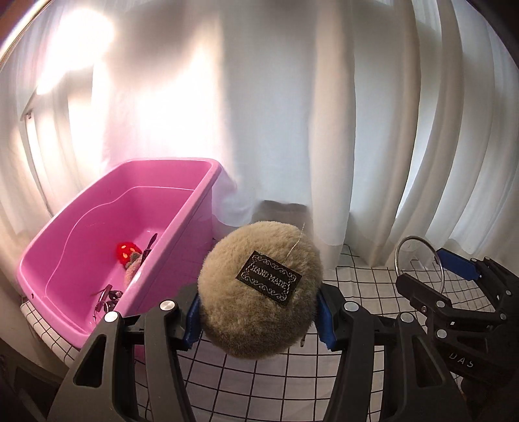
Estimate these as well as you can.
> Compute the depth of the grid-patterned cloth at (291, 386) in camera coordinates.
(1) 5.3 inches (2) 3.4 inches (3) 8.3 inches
3
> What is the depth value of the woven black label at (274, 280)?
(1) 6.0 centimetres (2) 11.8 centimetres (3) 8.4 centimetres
3
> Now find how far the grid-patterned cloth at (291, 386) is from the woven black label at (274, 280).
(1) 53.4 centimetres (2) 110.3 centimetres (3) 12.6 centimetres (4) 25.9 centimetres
4
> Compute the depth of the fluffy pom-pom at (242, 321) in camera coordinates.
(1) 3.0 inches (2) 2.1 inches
1
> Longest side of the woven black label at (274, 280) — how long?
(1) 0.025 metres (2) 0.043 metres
1
